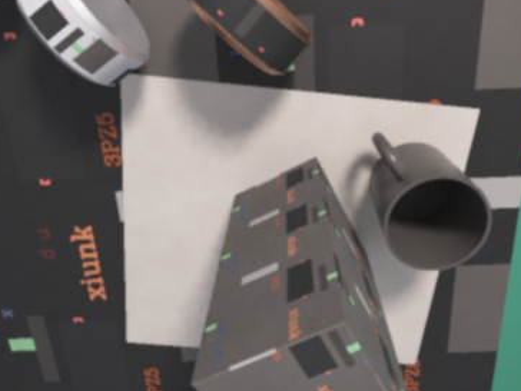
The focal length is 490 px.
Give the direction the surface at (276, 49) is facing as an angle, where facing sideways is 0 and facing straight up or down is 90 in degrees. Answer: 52 degrees
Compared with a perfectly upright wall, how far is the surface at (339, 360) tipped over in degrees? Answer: 90 degrees
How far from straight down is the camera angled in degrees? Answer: 25 degrees
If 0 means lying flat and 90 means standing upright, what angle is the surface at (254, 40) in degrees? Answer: 17 degrees
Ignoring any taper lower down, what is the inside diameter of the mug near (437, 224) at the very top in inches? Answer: 2.7 inches
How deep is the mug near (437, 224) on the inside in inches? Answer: 2.9 inches
